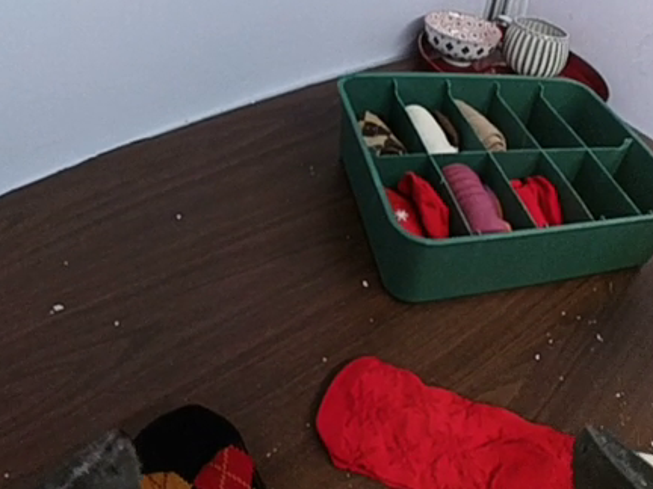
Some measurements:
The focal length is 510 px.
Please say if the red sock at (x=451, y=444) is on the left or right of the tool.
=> right
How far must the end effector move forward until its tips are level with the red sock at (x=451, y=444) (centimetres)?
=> 14.5
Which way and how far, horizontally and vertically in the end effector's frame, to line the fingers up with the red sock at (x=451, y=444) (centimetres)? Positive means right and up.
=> [6.1, -18.1]
